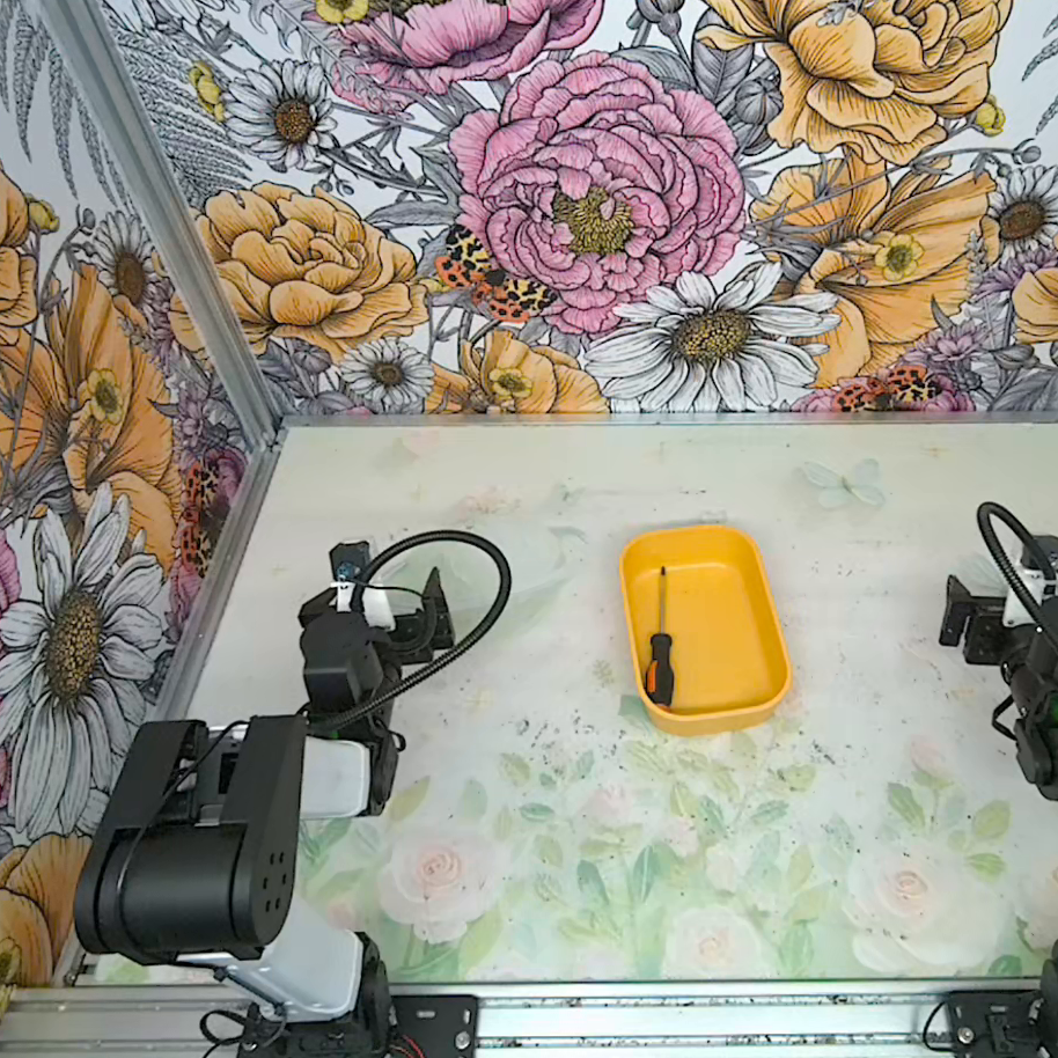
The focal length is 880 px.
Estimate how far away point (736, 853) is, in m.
0.862
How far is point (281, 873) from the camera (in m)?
0.491
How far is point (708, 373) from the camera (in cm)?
122.7
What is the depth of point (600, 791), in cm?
90.3
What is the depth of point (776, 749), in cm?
93.1
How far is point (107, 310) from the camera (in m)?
0.923
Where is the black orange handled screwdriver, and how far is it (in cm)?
(660, 687), 95.8 cm
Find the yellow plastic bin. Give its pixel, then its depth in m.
(710, 589), 1.056 m
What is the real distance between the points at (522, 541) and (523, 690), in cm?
20.5
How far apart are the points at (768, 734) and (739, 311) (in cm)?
53.7
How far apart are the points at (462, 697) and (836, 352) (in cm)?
66.2
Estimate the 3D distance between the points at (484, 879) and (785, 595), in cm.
45.7
